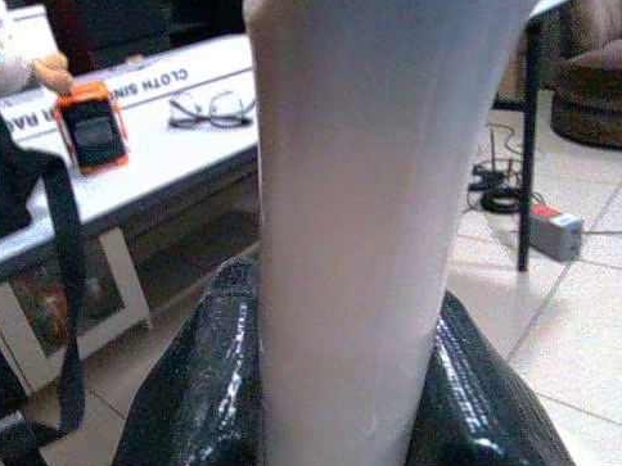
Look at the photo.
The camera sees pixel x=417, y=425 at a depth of 0.063 m.
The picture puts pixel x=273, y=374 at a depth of 0.063 m.
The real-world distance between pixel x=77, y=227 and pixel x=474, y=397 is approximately 0.426 m.
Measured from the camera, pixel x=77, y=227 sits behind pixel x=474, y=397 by 0.368 m.
